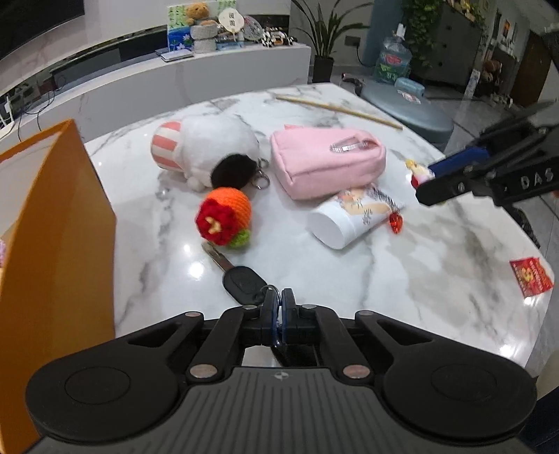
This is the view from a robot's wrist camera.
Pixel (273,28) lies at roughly 1.218 m from the camera.
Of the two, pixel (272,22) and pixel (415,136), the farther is pixel (272,22).
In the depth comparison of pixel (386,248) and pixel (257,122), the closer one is pixel (386,248).
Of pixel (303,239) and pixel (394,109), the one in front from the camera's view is pixel (303,239).
